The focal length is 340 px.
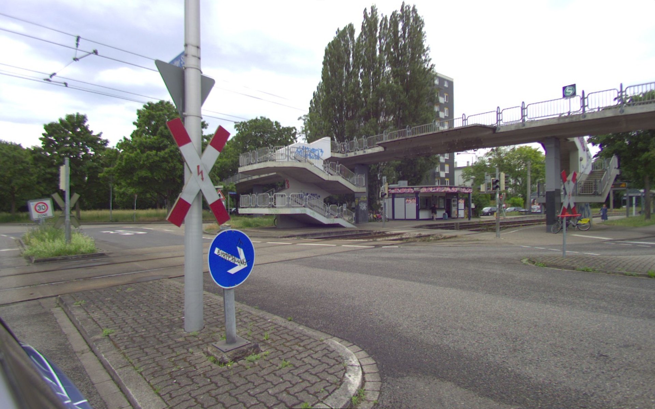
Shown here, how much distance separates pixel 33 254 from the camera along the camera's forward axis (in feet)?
32.4

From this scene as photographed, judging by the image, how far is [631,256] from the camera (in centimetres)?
796

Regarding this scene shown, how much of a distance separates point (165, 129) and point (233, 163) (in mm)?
23952

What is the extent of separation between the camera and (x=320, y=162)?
26213mm

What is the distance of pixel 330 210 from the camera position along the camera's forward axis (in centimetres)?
2326

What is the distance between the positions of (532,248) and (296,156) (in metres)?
17.4

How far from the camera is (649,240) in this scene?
12911 millimetres

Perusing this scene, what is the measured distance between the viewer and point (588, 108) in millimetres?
16253

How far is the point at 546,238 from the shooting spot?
1439 centimetres

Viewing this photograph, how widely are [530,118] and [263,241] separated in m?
15.3

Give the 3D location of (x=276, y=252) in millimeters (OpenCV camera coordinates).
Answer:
(-1467, 1496, 10752)

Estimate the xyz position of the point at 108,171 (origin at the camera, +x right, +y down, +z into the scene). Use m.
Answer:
(-23.07, -3.34, 36.68)

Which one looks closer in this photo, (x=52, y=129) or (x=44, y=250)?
(x=44, y=250)

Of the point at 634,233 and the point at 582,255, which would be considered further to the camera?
the point at 634,233

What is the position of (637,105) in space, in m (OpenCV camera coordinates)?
(13.86, -4.18, 15.00)

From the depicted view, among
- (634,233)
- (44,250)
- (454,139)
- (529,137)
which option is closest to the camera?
(44,250)

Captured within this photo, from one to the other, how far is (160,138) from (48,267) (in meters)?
31.1

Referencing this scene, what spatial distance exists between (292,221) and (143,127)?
23402 millimetres

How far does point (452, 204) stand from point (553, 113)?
1892 centimetres

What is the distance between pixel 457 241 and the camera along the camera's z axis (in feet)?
43.4

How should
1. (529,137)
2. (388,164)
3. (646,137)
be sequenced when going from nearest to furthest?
1. (529,137)
2. (646,137)
3. (388,164)

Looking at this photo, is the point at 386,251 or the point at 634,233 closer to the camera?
the point at 386,251

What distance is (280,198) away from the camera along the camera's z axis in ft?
78.2
